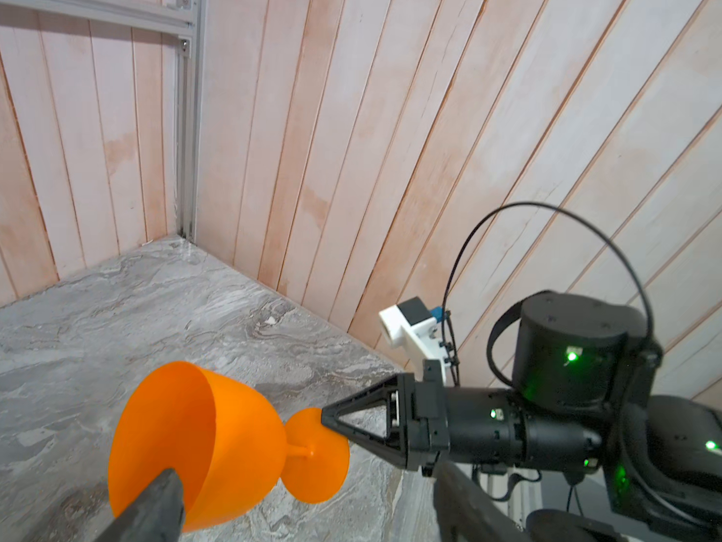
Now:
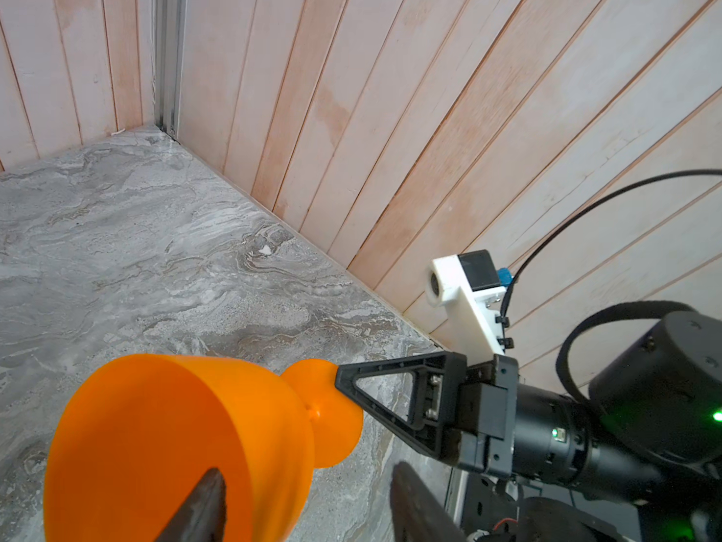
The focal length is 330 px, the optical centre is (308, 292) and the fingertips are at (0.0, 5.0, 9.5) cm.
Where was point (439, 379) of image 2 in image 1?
[396, 395]
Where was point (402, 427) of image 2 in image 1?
[376, 440]
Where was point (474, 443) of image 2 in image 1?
[418, 427]
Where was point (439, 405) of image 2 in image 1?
[399, 414]
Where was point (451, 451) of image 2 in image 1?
[407, 442]
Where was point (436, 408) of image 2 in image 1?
[397, 418]
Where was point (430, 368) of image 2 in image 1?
[388, 389]
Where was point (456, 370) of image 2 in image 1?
[407, 385]
